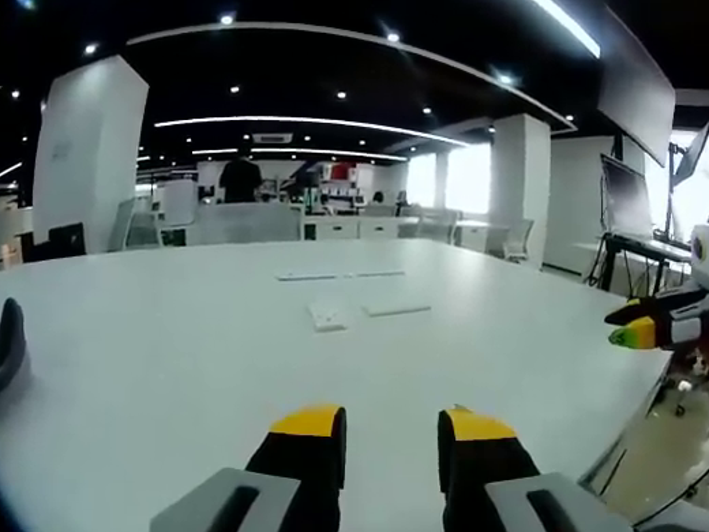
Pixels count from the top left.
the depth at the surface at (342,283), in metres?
I'd say 0.601 m.
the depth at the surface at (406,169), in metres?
I'd say 5.894 m.
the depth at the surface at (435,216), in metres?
I'd say 2.946 m.
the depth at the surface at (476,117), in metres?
I'd say 4.483 m.
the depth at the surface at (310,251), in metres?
I'd say 0.973 m.
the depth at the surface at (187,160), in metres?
I'd say 5.474 m.
